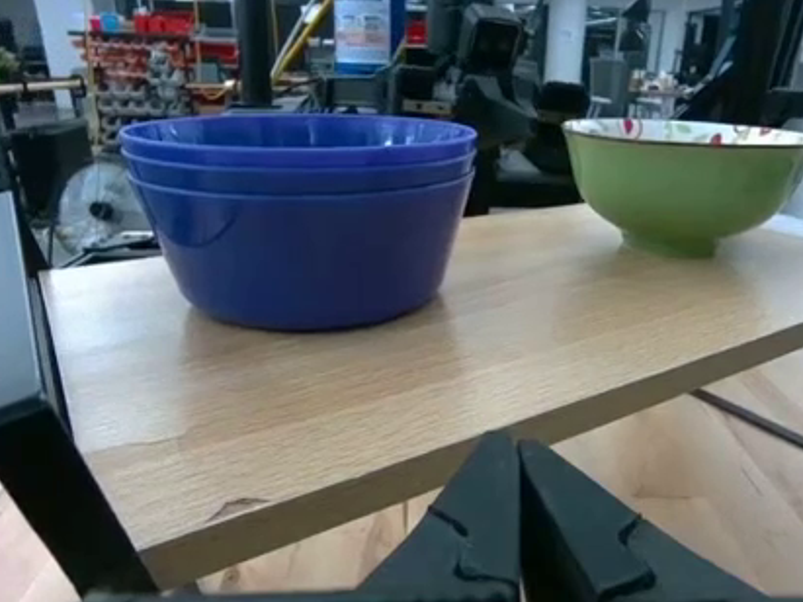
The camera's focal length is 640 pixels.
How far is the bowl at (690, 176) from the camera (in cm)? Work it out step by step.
Actual size ≈ 9.6 cm
Opposite edges: (575, 182), (792, 195)
Size in pixels = √((792 - 575)² + (195 - 182)²) = 217 px
Distance from the camera = focal length · actual size / size in pixels = 640 · 9.6 / 217 = 28.3 cm
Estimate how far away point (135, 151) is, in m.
0.18
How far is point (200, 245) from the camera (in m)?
0.19
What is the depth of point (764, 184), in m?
0.27
